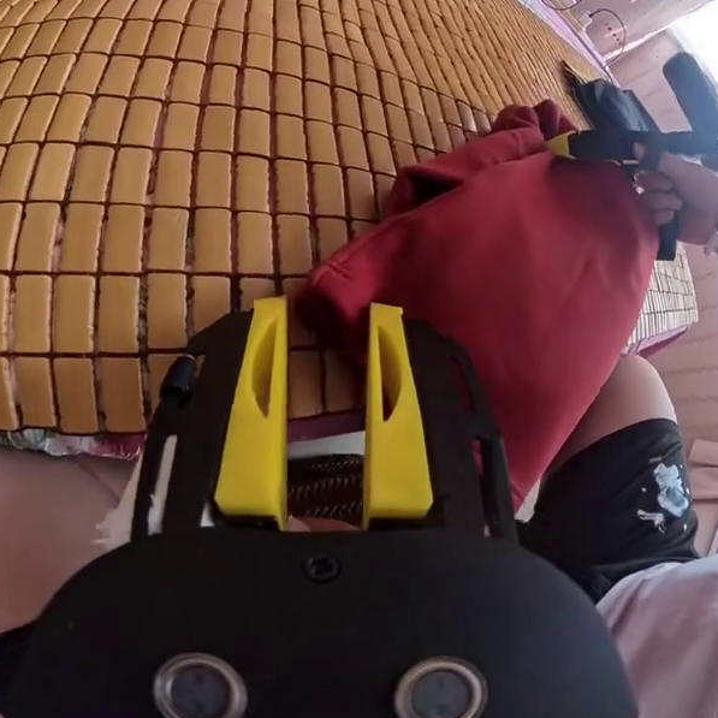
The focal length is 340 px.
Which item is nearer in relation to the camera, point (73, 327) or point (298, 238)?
point (73, 327)

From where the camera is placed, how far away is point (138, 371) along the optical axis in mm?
143

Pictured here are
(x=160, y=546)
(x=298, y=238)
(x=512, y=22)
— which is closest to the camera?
(x=160, y=546)

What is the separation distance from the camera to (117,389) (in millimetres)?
139

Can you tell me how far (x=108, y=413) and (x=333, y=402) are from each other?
12.0 centimetres

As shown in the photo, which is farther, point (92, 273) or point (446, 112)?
point (446, 112)

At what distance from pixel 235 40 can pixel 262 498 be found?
0.281m

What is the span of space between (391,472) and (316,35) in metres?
0.318

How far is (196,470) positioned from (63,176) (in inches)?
6.89

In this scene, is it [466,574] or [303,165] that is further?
[303,165]

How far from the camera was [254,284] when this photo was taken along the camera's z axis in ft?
0.553

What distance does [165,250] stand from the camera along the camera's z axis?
5.83 inches

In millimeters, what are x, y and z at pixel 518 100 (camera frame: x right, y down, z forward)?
(218, -323, 327)

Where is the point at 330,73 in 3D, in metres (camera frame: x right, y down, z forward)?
(-0.019, -0.217, 0.199)

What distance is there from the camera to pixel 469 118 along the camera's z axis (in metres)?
0.274

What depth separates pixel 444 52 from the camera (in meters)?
0.278

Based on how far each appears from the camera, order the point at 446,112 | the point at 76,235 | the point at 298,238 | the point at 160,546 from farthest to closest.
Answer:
the point at 446,112 > the point at 298,238 > the point at 76,235 > the point at 160,546

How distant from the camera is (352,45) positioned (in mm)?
213

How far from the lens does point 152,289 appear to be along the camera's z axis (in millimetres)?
145

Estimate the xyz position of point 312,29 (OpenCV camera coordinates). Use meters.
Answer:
(-0.035, -0.273, 0.193)

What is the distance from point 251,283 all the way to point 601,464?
38.8 cm

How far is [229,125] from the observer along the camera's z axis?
0.537 feet

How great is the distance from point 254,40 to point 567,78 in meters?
0.667
